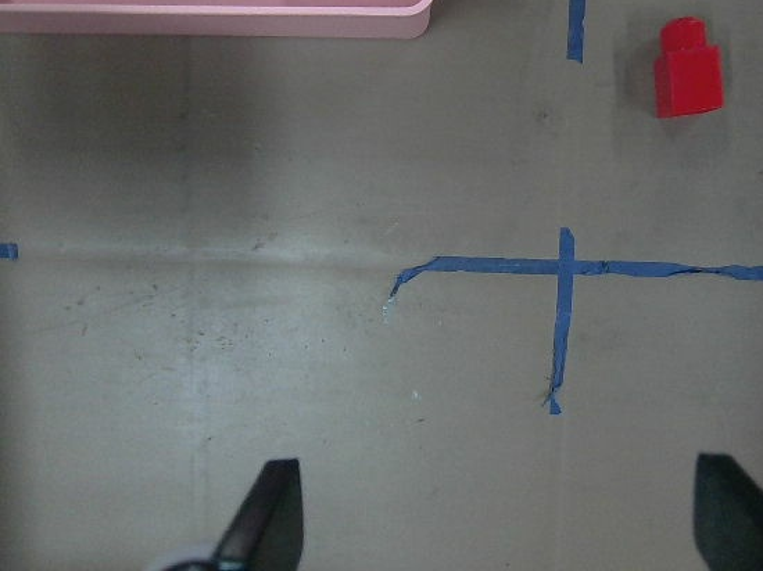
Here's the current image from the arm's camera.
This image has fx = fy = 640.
Ignoring sideways offset, the red block is ahead of the fingertips along the gripper's axis by 238 mm.
To line the gripper up with the red block, it should move 133 mm to the right and 138 mm up.
